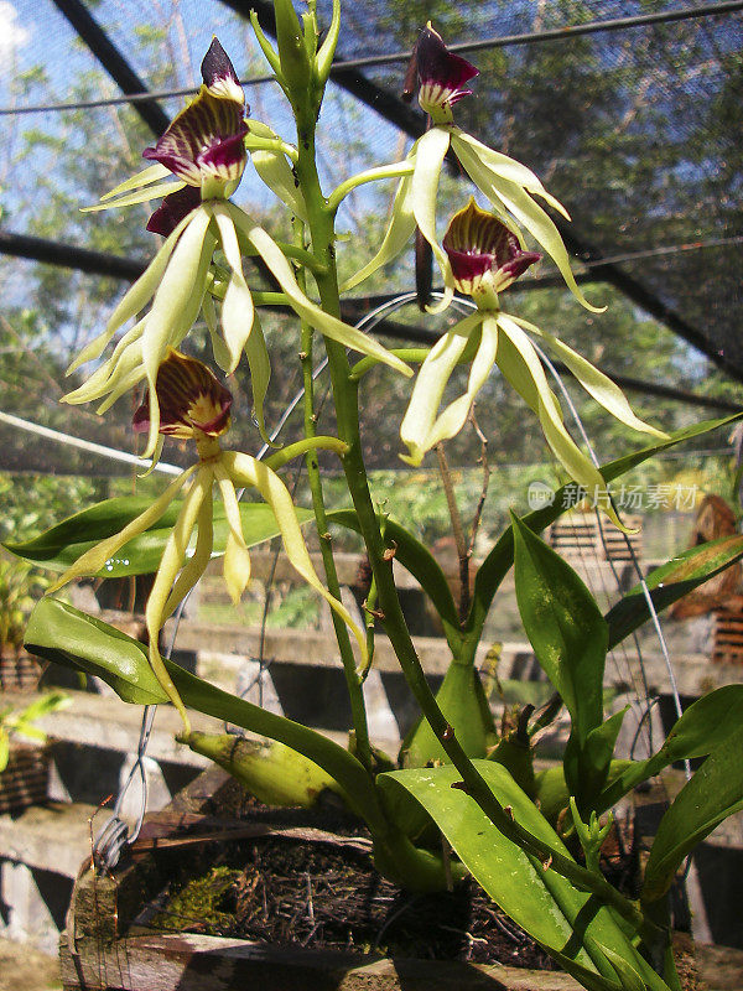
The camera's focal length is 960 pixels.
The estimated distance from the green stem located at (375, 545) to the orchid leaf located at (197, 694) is 9.3 cm.
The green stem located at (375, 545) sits 33.7 cm from the camera.
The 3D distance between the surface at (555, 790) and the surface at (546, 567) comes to 12.3 cm.
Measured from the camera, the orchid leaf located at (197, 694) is 36.3 cm away.
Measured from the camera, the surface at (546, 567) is 44.3 cm away.
